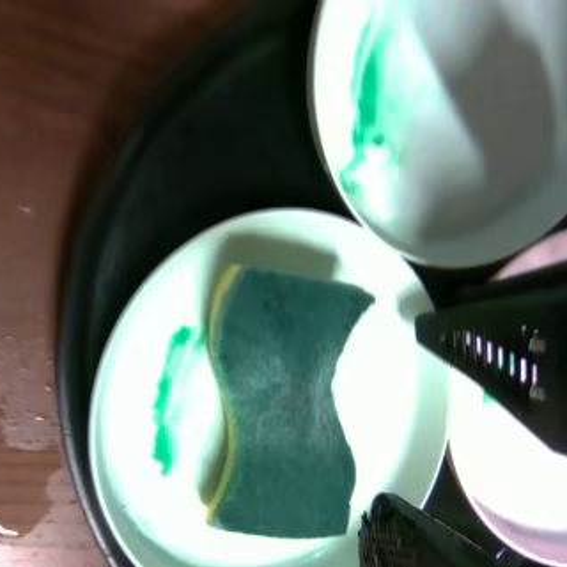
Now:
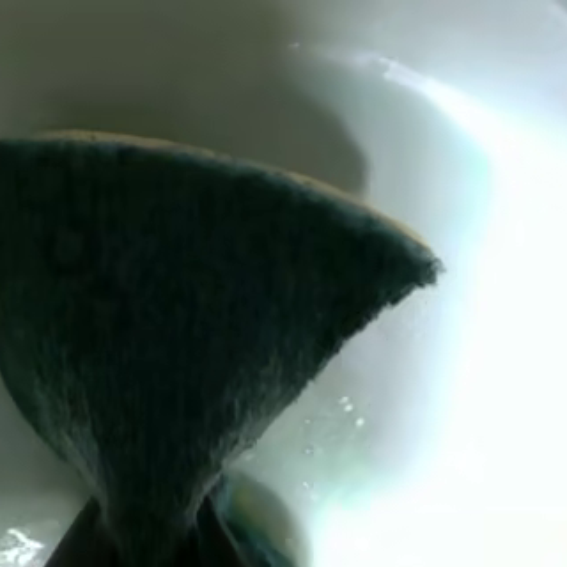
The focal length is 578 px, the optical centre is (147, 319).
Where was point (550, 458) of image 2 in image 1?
[372, 394]
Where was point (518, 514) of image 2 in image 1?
[360, 418]
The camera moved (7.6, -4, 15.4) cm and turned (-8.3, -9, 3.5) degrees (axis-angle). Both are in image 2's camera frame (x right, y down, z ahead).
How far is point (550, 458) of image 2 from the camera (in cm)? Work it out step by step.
Same point in image 1: (372, 394)
Lens distortion: small
Corrected for the turn = (372, 394) rotated by (8.3, 9, -3.5) degrees = (484, 295)
Disparity in y = 295 - 458 = -163 px
Pixels from centre = 295 - 319 = -24 px
Depth = (focal length * move down - pixels from centre * move ahead) / disparity = (578 * (-4) - (-24) * 15.4) / (-163) = (-2312 - (-369.6)) / (-163) = -1942.4 / (-163) = 11.9 cm
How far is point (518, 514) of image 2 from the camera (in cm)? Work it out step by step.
Same point in image 1: (360, 418)
Lens distortion: small
Corrected for the turn = (360, 418) rotated by (8.3, 9, -3.5) degrees = (470, 321)
Disparity in y = 321 - 514 = -193 px
Pixels from centre = 321 - 319 = 2 px
Depth = (focal length * move down - pixels from centre * move ahead) / disparity = (578 * (-4) - 2 * 15.4) / (-193) = (-2312 - 30.8) / (-193) = -2342.8 / (-193) = 12.1 cm
